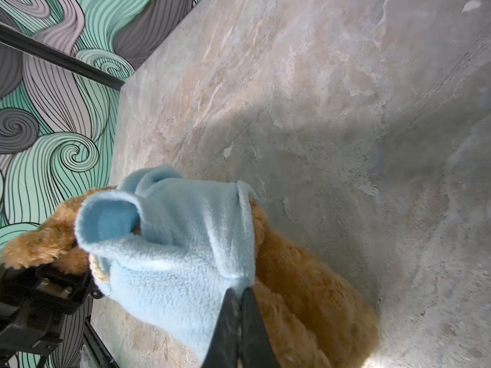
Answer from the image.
To center on the blue cloth at (172, 269), the arm must translate left.
The approach-axis offset between the TCP and the blue cloth at (172, 269) is 1.3 cm.
